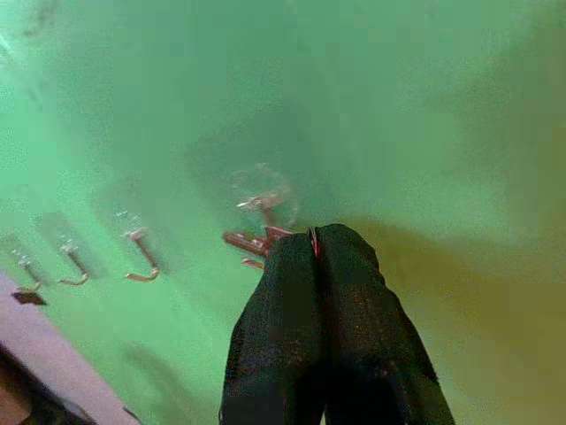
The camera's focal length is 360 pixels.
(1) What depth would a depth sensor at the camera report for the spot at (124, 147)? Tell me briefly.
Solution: About 14.4 centimeters.
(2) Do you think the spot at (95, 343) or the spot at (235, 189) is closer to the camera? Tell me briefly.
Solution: The spot at (235, 189).
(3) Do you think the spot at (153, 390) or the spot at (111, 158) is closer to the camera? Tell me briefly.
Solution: I'd say the spot at (111, 158).
